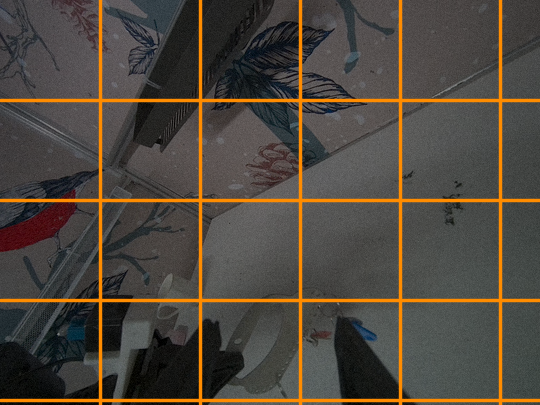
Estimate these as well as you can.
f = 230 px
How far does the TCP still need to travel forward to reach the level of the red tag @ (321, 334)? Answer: 0.174 metres
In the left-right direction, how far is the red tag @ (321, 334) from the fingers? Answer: 0.077 metres to the right
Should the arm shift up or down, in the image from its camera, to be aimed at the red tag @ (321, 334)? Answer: down
